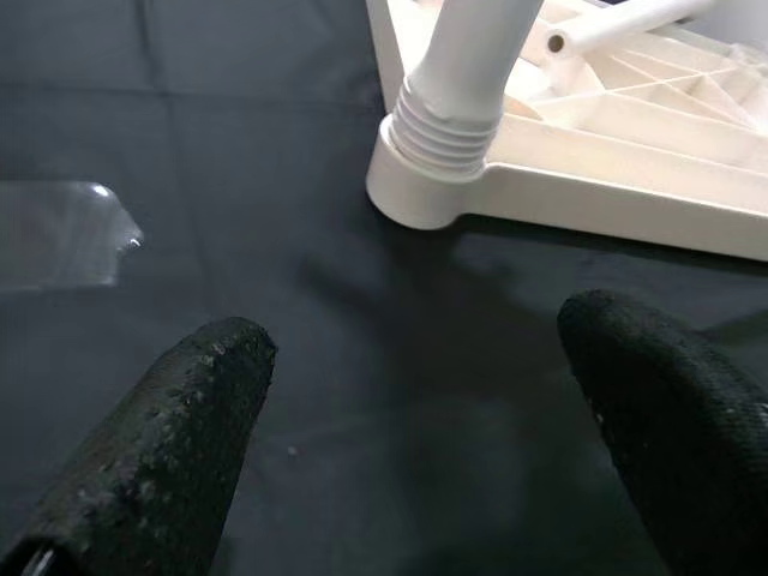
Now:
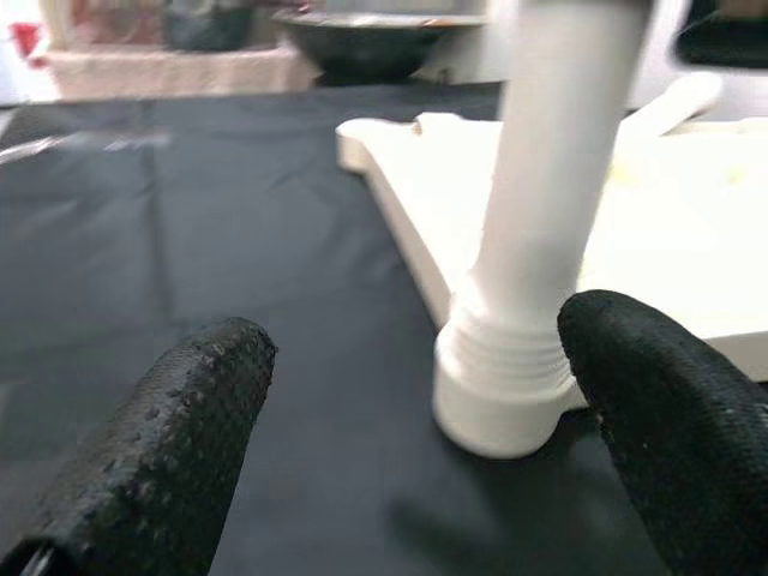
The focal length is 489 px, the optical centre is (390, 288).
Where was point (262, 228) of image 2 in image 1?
[256, 19]
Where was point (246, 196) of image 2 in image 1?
out of view
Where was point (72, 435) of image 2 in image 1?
[77, 177]
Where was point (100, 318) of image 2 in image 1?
[87, 70]
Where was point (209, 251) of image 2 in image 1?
[201, 29]
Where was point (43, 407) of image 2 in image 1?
[42, 145]
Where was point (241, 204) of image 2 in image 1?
out of view
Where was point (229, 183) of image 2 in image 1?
out of view
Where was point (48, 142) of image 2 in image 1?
out of view
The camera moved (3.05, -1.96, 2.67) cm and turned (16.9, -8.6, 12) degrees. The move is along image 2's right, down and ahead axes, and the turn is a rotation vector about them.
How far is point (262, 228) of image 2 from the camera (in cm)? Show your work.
Match in image 1: (256, 19)
Lens distortion: small
Corrected for the turn = (256, 19) rotated by (-16.9, 8.6, -12) degrees = (309, 211)
Parallax in x = 309 - 262 = 47 px
Pixels from centre = 309 - 390 = -81 px
Depth = (focal length * move right - pixels from centre * move ahead) / parallax = (489 * 3.05 - (-81) * 2.67) / 47 = (1491.45 - (-216.27)) / 47 = 1707.72 / 47 = 36.3 cm
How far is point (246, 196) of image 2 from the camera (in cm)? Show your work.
Match in image 1: out of view, so can't triangulate
Depth ~ 41.6 cm
